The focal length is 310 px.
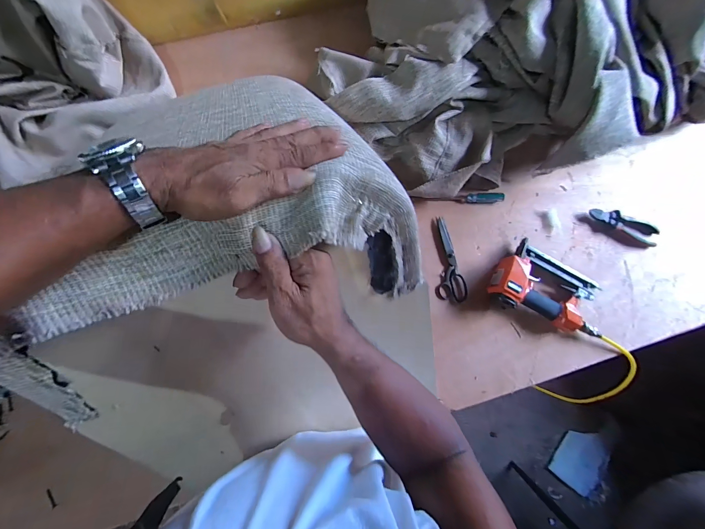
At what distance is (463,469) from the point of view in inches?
12.51

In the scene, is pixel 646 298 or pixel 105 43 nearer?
pixel 105 43

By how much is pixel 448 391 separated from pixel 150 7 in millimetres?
1036

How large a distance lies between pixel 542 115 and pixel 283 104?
21.44 inches

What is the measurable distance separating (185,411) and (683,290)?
1115 millimetres

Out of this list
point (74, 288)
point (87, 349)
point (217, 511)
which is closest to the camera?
point (217, 511)

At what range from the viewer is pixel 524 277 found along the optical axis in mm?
635

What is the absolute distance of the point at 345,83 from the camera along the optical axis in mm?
651

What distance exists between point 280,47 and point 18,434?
0.99 meters

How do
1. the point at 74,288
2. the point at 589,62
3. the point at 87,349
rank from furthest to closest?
the point at 589,62, the point at 87,349, the point at 74,288

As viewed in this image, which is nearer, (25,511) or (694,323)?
(25,511)

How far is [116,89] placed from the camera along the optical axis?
25.18 inches

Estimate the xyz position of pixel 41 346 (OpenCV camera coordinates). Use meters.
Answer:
(-0.308, 0.081, 0.303)

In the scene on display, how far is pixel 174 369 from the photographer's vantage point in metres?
0.37

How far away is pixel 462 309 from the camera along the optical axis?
0.68m

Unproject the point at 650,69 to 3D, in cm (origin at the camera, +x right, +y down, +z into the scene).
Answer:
(60.8, -39.8, 62.2)

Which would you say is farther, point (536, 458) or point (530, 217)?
point (536, 458)

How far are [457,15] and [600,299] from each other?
2.218 feet

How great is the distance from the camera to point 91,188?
21.2 centimetres

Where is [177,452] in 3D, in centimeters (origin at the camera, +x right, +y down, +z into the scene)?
(-27.0, 29.0, 47.3)

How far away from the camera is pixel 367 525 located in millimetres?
239

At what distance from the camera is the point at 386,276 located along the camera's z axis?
387mm

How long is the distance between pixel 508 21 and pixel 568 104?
19.8 cm
